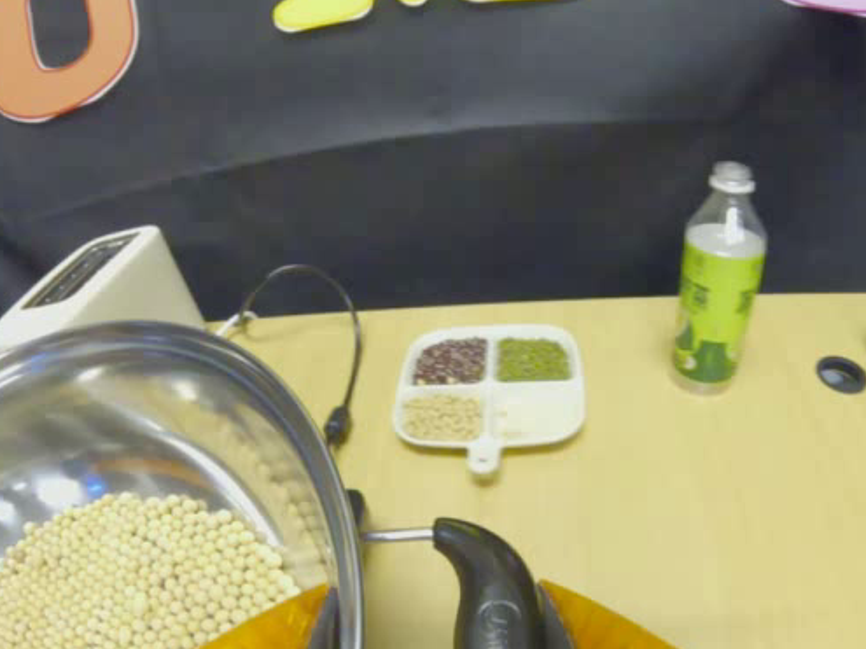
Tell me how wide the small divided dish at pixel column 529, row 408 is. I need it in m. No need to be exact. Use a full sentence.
Edge to edge, the small divided dish at pixel column 529, row 408 spans 0.16 metres.
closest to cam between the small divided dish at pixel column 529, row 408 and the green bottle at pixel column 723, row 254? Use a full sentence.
Comparing the small divided dish at pixel column 529, row 408 and the green bottle at pixel column 723, row 254, the smaller distance from the camera belongs to the green bottle.
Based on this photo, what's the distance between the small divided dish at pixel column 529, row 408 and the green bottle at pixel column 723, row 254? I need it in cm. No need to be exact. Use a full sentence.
The Euclidean distance from the small divided dish at pixel column 529, row 408 to the green bottle at pixel column 723, row 254 measures 21 centimetres.
